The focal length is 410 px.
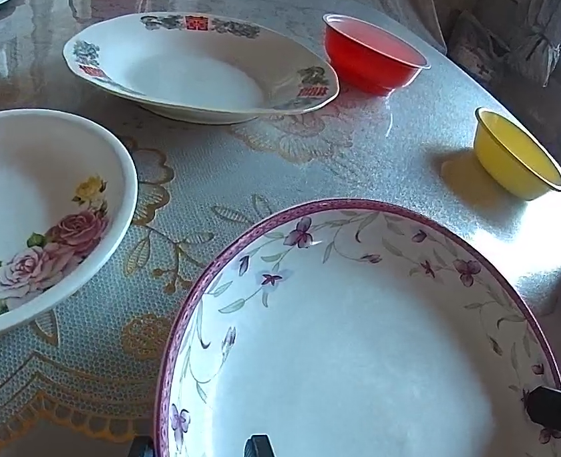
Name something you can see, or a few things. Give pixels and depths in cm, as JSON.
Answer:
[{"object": "yellow bowl", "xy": [514, 156], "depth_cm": 32.7}, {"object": "red plastic bowl", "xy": [374, 52], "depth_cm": 34.8}]

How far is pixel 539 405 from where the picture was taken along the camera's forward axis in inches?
6.52

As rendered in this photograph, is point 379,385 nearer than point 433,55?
Yes

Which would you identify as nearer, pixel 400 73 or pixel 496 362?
pixel 496 362

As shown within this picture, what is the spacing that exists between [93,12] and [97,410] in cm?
45.4

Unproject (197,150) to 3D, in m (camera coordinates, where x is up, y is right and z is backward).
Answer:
(0.050, -0.049, -0.250)

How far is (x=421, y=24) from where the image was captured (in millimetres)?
1834

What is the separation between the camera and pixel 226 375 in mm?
142

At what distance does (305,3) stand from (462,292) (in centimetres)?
59.0

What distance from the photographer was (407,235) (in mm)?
202

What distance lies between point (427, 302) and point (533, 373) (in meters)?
0.072

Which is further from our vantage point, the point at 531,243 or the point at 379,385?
the point at 531,243

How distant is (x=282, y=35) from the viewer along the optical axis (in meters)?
0.351

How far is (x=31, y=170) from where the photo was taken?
0.193 meters

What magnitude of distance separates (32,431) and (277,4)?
0.627 m

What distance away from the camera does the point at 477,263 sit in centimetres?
20.0

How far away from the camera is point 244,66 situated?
13.35 inches

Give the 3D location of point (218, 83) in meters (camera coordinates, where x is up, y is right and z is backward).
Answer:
(0.117, -0.043, -0.312)
